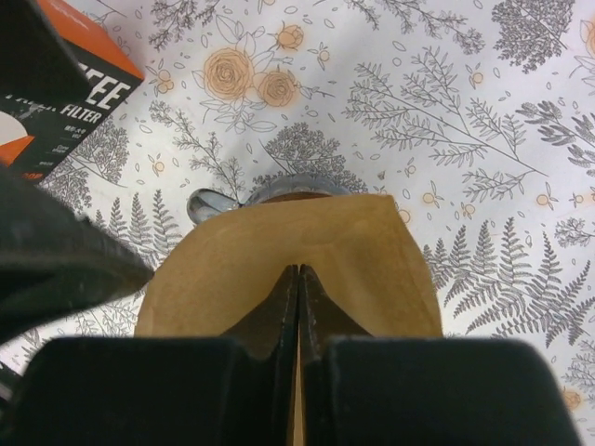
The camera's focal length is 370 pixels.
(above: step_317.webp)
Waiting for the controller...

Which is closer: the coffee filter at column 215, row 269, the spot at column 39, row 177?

coffee filter at column 215, row 269

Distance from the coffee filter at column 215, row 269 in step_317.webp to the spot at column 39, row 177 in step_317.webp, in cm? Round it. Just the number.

26

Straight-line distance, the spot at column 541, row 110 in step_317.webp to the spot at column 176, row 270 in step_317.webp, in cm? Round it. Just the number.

29

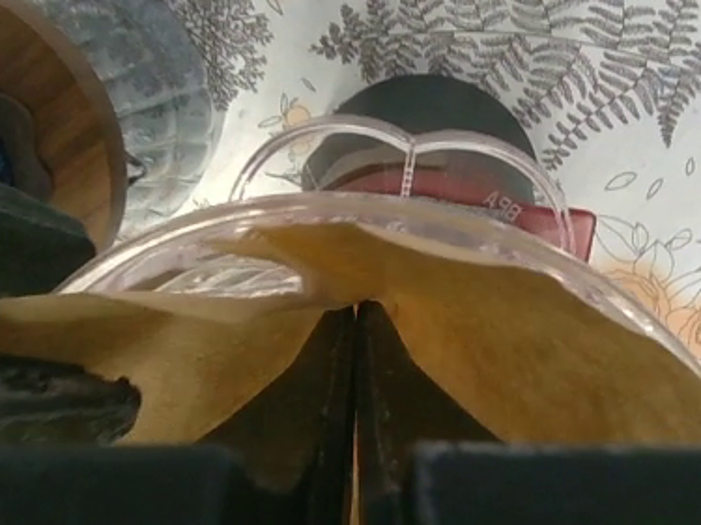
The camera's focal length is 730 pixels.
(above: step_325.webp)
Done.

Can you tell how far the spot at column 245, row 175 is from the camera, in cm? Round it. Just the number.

30

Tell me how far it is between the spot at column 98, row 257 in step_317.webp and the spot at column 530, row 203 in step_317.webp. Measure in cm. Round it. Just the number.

31

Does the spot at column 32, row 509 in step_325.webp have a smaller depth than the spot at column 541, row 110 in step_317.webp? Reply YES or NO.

YES

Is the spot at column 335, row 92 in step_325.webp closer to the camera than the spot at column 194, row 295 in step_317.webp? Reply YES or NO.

NO

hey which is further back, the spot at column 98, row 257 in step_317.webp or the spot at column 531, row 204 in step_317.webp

spot at column 531, row 204 in step_317.webp

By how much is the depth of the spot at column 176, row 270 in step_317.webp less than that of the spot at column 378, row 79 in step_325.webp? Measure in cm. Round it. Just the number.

16

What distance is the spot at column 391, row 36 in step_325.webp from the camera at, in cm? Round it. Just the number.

27

